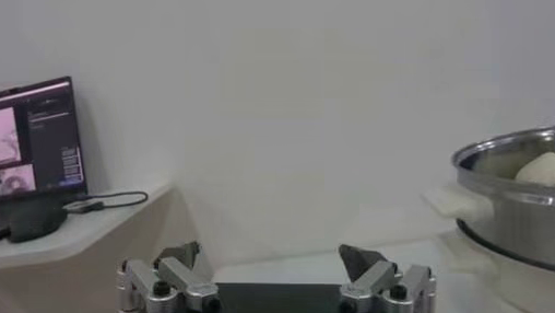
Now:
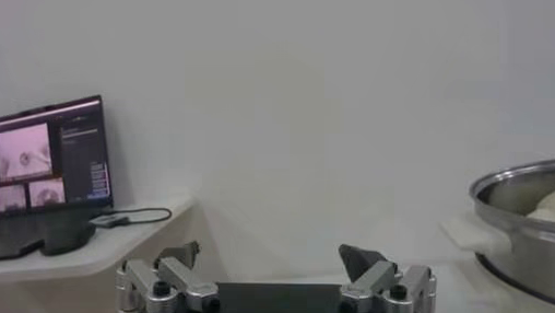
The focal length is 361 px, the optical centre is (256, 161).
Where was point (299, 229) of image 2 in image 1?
[281, 210]
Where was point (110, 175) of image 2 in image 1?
[83, 160]
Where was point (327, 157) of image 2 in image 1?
[307, 135]
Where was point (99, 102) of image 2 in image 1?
[69, 83]
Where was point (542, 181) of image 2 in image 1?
[522, 150]
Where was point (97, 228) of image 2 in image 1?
[69, 213]
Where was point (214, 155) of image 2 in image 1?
[192, 137]
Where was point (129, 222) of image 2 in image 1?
[103, 207]
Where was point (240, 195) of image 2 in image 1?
[220, 177]
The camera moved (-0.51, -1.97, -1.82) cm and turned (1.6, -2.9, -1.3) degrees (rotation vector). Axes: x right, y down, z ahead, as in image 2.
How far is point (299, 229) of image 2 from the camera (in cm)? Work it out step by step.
Match in image 1: (281, 210)
Lens distortion: small
Corrected for the turn = (281, 210) rotated by (-1.6, 2.9, 1.3) degrees = (298, 221)
Disparity in y = 221 − 229 = -8 px, too small to triangulate
Depth ≈ 75.4 cm
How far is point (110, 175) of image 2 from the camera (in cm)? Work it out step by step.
Match in image 1: (83, 160)
Lens distortion: small
Corrected for the turn = (83, 160) rotated by (-1.6, 2.9, 1.3) degrees = (105, 166)
Disparity in y = 166 − 175 = -9 px, too small to triangulate
Depth ≈ 79.0 cm
